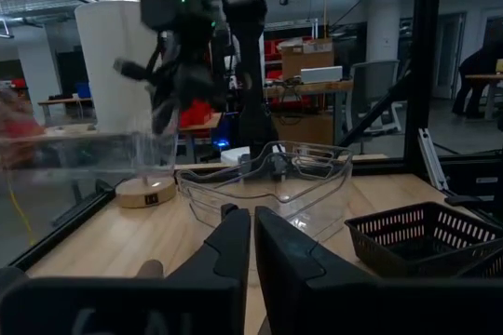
Q: Going by the picture from the wrist, should the gripper shift up or shift down to point at the basket seen at <419, 240>?
A: Down.
Q: Should the jaws be shifted right to match up with the basket seen at <419, 240>?
A: Yep.
Q: With 60 cm more along my pointing direction, would I still be short of the basket seen at <419, 240>?
A: Nope.
